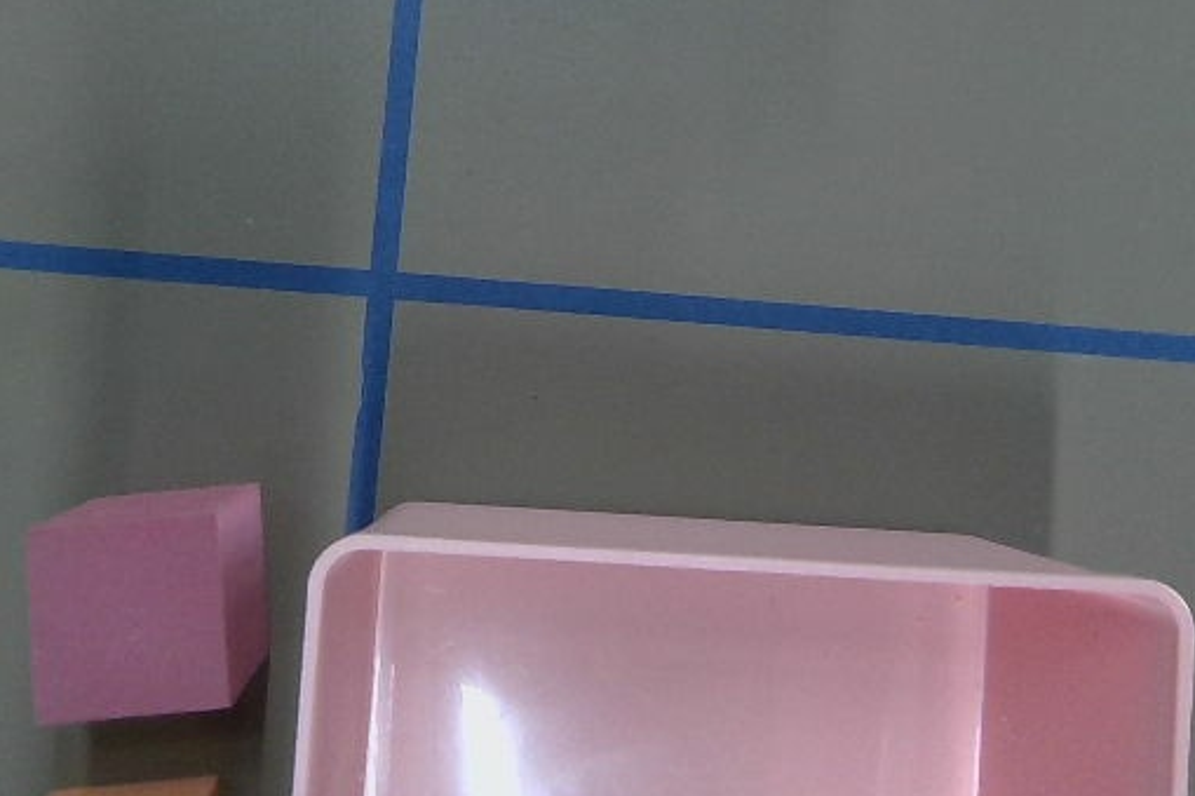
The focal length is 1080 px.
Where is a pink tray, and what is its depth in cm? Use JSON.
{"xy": [754, 628], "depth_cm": 40.3}
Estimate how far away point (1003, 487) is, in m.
0.411
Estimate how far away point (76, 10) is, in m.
0.405
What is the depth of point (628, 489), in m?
0.405
